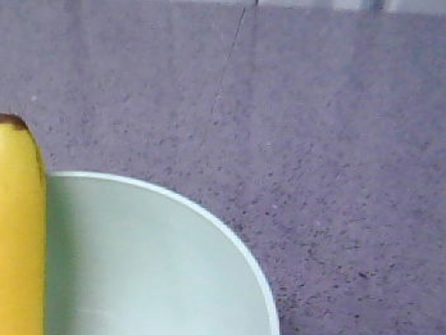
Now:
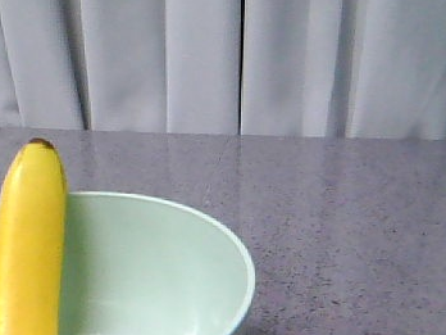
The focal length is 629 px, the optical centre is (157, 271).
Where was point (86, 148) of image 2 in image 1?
[73, 25]
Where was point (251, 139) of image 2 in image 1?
[271, 12]
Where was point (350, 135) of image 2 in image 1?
[390, 8]
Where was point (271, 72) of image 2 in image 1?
out of view
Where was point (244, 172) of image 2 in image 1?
[261, 68]
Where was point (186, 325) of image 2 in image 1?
out of view
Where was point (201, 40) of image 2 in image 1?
out of view
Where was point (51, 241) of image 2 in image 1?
[30, 251]
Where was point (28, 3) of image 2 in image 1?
out of view
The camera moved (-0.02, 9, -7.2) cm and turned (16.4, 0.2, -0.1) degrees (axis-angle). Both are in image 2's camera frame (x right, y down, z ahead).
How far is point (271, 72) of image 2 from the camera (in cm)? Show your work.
Match in image 1: out of view, so can't triangulate
Estimated depth ≈ 72.0 cm
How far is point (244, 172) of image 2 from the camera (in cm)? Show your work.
Match in image 1: (261, 68)
Lens distortion: small
Corrected for the turn = (261, 68) rotated by (-16.4, -0.2, 0.1) degrees = (254, 255)
Parallax in y = 255 - 172 = 83 px
Pixels from centre = 255 - 271 = -16 px
Depth = (focal length × move down - pixels from centre × move ahead) / parallax = (629 × 9 - (-16) × (-7.2)) / 83 = (5661 - 115.2) / 83 = 5545.8 / 83 = 66.8 cm
